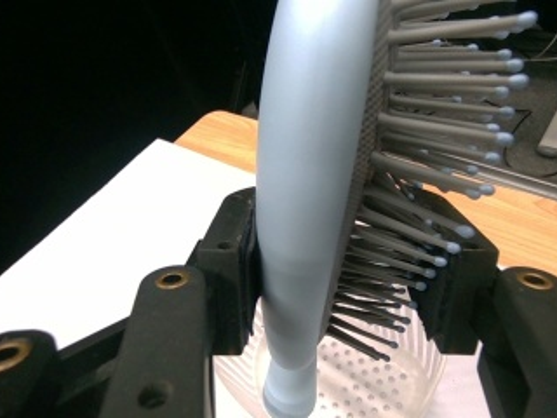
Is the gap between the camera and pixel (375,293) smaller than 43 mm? no
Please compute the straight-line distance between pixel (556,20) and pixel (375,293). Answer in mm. The vector from pixel (556,20) to pixel (375,293) has a length of 1682 mm.
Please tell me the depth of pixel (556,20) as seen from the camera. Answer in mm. The depth at pixel (556,20) is 1281 mm.
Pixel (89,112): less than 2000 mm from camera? yes
